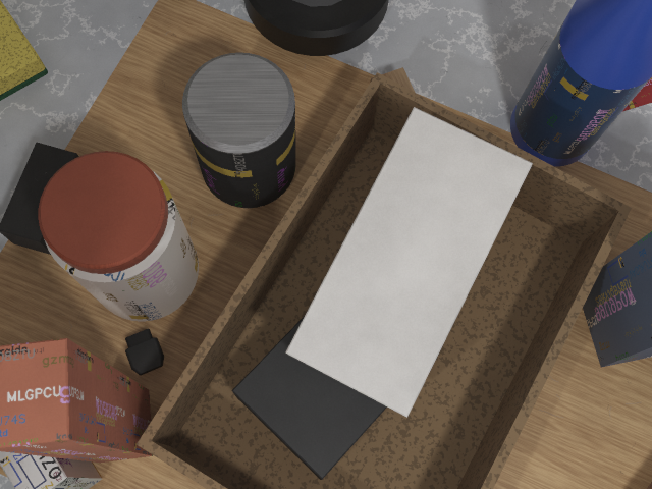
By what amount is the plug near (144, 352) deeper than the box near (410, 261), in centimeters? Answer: 10.6
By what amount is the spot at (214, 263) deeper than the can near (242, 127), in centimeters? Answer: 8.6
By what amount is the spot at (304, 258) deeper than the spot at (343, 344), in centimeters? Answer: 14.3
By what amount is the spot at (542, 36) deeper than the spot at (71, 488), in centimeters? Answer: 16.3
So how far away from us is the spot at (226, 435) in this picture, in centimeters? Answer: 53.6
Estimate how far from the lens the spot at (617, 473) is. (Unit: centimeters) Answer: 54.0
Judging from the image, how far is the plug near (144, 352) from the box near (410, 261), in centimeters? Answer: 21.9
